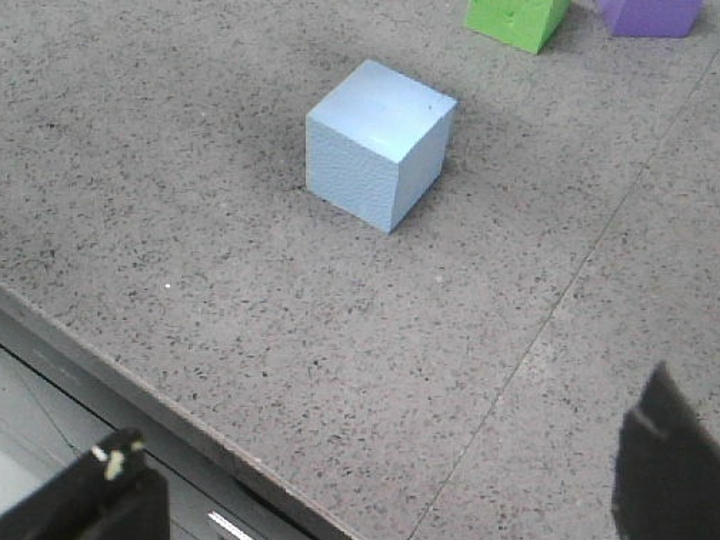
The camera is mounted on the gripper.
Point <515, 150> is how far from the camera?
45.7 cm
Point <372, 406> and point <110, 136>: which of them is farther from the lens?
Point <110, 136>
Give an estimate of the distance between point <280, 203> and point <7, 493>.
90.3 cm
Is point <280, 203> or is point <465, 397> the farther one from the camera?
Point <280, 203>
